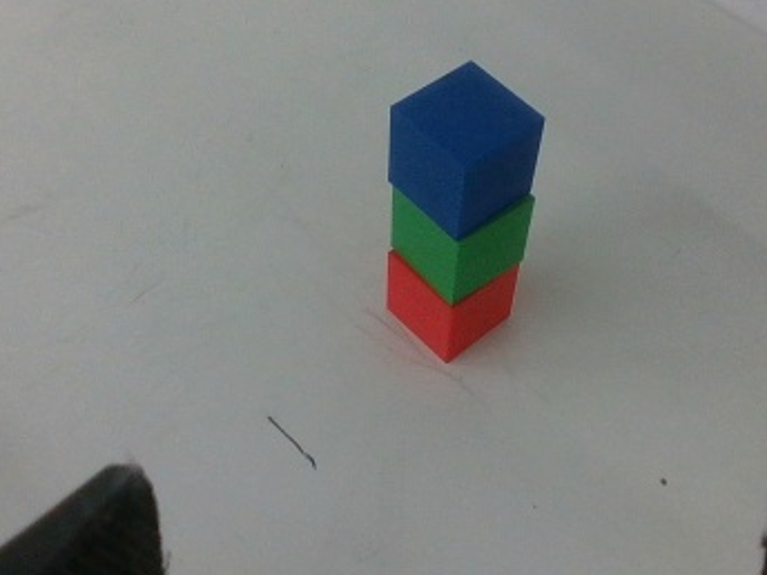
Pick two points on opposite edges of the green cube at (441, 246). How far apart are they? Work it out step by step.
True size ≈ 6.5 cm
Endpoints: (393, 245), (523, 249)
Size in pixels = sqrt((523 - 393)^2 + (249 - 245)^2) = 130 px
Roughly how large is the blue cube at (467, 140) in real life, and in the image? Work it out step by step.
True size ≈ 6.7 cm
Endpoints: (413, 202), (510, 92)
Size in pixels = sqrt((510 - 413)^2 + (202 - 92)^2) = 147 px
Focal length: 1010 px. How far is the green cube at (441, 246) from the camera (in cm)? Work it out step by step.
Distance = focal length * true size / size in pixels = 1010 * 6.5 / 130 = 50.5 cm
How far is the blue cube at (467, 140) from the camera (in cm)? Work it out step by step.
Distance = focal length * true size / size in pixels = 1010 * 6.7 / 147 = 46.0 cm
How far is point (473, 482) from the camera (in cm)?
50.6
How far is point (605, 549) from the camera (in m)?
0.489
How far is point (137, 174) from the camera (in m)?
0.615
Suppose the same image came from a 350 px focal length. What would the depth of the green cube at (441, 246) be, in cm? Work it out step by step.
Distance = focal length * true size / size in pixels = 350 * 6.5 / 130 = 17.5 cm
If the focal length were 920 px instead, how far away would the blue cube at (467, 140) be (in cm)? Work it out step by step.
Distance = focal length * true size / size in pixels = 920 * 6.7 / 147 = 41.9 cm
